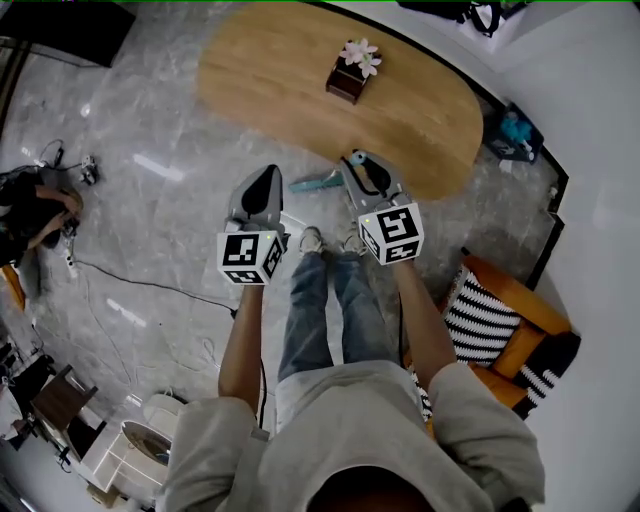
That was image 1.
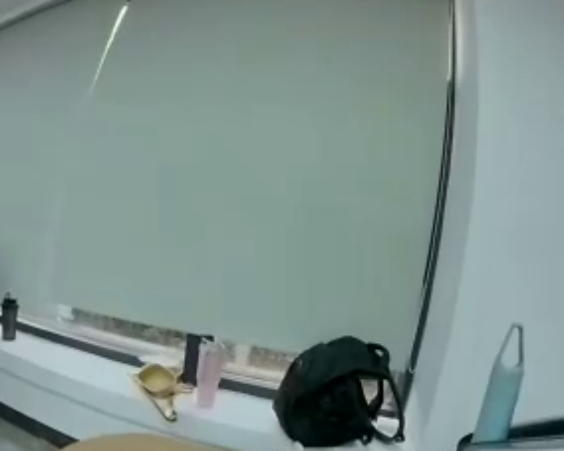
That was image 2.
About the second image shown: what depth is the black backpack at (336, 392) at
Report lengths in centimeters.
Around 78.3 cm.
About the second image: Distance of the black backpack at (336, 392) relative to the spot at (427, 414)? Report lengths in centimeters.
Around 34.7 cm.
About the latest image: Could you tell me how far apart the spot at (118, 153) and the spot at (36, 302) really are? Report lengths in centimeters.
Around 84.7 cm.
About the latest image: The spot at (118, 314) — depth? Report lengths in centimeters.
Around 118.5 cm.
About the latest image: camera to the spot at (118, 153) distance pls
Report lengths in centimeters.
Around 134.5 cm.
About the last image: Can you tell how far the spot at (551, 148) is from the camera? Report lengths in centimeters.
Around 94.2 cm.
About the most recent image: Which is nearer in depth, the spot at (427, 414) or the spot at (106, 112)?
The spot at (427, 414).
